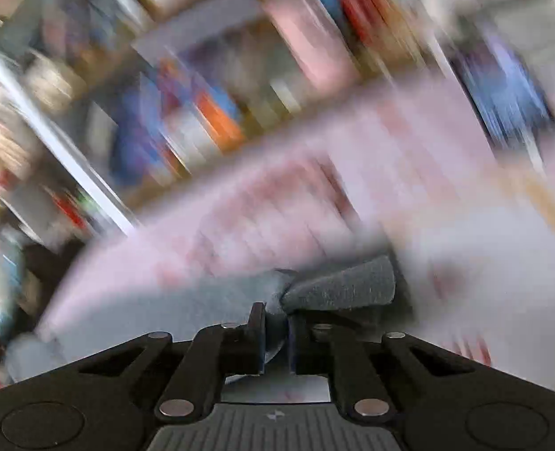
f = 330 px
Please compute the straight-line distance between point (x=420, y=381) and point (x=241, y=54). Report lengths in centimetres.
Roughly 62.8 centimetres.
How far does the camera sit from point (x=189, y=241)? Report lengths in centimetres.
46.4 centimetres or so.
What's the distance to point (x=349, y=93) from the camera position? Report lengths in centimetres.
It's roughly 53.3 centimetres from the lens.
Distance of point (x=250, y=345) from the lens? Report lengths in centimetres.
9.0 centimetres, roughly.
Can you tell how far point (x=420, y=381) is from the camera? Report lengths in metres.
I'd say 0.063 metres.
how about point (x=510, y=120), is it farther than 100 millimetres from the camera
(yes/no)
yes
